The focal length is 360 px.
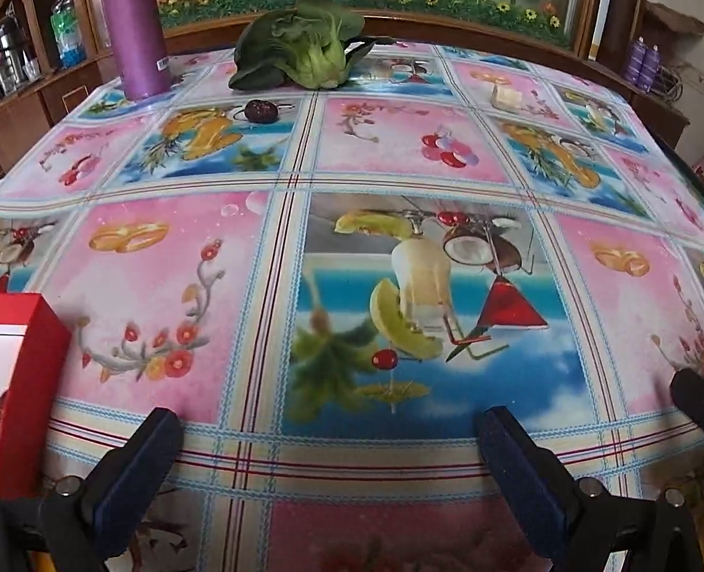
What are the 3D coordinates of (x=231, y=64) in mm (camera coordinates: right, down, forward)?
(-146, -286, 370)

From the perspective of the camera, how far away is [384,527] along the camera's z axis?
8.9 cm

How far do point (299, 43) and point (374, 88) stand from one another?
0.09 meters

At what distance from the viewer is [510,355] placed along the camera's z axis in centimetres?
13.0

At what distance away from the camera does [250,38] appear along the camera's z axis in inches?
9.23

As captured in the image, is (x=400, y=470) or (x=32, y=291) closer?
(x=400, y=470)

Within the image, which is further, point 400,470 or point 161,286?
point 161,286

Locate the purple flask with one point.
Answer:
(132, 16)

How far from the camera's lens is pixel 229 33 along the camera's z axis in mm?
885

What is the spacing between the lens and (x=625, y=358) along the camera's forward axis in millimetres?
130

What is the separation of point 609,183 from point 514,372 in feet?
0.74

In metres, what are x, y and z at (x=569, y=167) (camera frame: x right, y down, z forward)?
(0.177, -0.099, 0.239)

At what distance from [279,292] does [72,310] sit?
0.11 m

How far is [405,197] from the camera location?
7.42 inches

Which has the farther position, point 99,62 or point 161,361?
point 99,62

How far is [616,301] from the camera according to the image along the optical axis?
152 mm

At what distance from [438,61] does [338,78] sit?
0.17 m

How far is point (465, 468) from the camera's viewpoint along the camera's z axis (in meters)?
0.10
